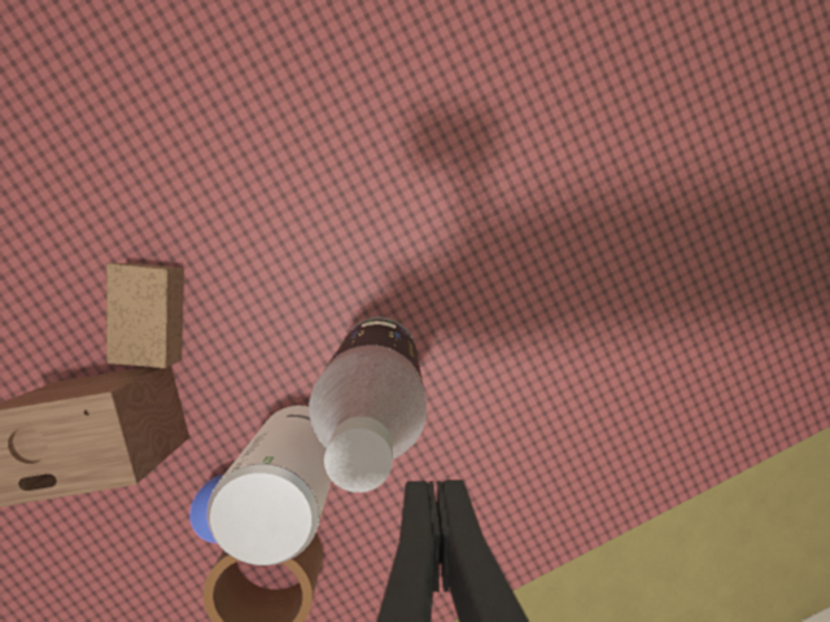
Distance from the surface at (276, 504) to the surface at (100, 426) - 144 millimetres
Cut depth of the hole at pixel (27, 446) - 4 millimetres
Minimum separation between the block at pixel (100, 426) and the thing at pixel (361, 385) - 151 millimetres
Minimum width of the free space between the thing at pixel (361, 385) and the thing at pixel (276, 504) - 40 millimetres
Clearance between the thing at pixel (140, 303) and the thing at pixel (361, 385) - 141 millimetres
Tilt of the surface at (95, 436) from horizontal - 0 degrees
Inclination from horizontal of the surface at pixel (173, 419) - 90 degrees
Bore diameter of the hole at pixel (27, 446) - 27 millimetres
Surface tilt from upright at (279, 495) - 90 degrees
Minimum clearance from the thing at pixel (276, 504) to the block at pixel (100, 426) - 65 millimetres
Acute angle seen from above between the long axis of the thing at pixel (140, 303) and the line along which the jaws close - 83 degrees
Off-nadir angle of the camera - 9 degrees
